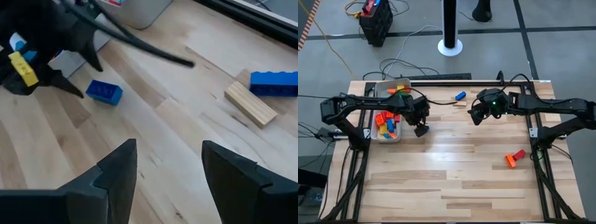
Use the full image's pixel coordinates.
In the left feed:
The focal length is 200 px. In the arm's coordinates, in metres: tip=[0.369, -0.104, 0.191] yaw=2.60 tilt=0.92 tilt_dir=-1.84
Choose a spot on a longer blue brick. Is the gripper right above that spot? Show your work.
Longer blue brick: at (277, 83)
Spot straight below the gripper: (207, 194)
Error right in the image ~ 0.112 m
Error up in the image ~ 0.128 m
Image right, in the arm's axes = (cos(yaw), sin(yaw)) = (cos(2.60), sin(2.60)) = (-0.857, 0.516)
Image up, in the arm's axes = (-sin(yaw), cos(yaw)) = (-0.516, -0.857)
Move = error right * image right + error up * image up = 0.112 * (-0.857, 0.516) + 0.128 * (-0.516, -0.857) = (-0.162, -0.052) m
Target = tip + move = (0.369, -0.104) + (-0.162, -0.052) = (0.207, -0.156) m
Distance to move = sqrt((-0.162)**2 + (-0.052)**2) = 0.170 m
Lined up (within 0.02 m)? 0.170 >= 0.02, so no
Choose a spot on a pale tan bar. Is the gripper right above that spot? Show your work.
Pale tan bar: at (250, 103)
Spot straight below the gripper: (207, 194)
Error right in the image ~ 0.076 m
Error up in the image ~ 0.114 m
Image right, in the arm's axes = (cos(yaw), sin(yaw)) = (cos(2.60), sin(2.60)) = (-0.857, 0.516)
Image up, in the arm's axes = (-sin(yaw), cos(yaw)) = (-0.516, -0.857)
Move = error right * image right + error up * image up = 0.076 * (-0.857, 0.516) + 0.114 * (-0.516, -0.857) = (-0.124, -0.058) m
Target = tip + move = (0.369, -0.104) + (-0.124, -0.058) = (0.245, -0.162) m
Distance to move = sqrt((-0.124)**2 + (-0.058)**2) = 0.137 m
Lined up (within 0.02 m)? 0.137 >= 0.02, so no
